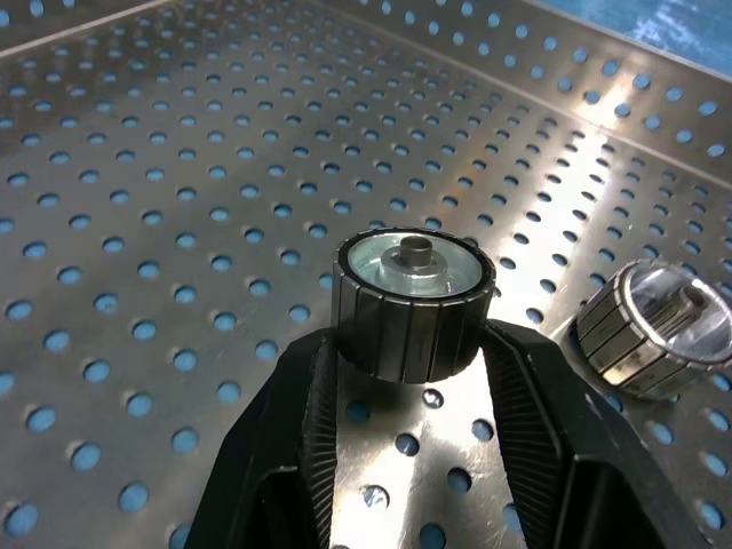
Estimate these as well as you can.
> What is the depth separation between the surface at (406, 493) and the surface at (196, 200), the farther of the two? Use a full sentence.
The difference in camera distance, the surface at (196, 200) minus the surface at (406, 493), is 2.0 inches.
> Does the camera see the ribbed roller at (414, 300) from a shorter distance than the surface at (440, 249)? Yes or no?
Yes.
> please estimate depth for the surface at (267, 229)
Use a full sentence.
The depth of the surface at (267, 229) is 6.3 inches.
> What's the length of the vector from the surface at (663, 315) to the ribbed roller at (414, 300)? Use a full sentence.
In the real scene, the surface at (663, 315) and the ribbed roller at (414, 300) are separated by 3.5 inches, point to point.
> Distance of the surface at (663, 315) from the lens? Use a full sentence.
From the viewpoint of this photo, the surface at (663, 315) is 5.4 inches away.
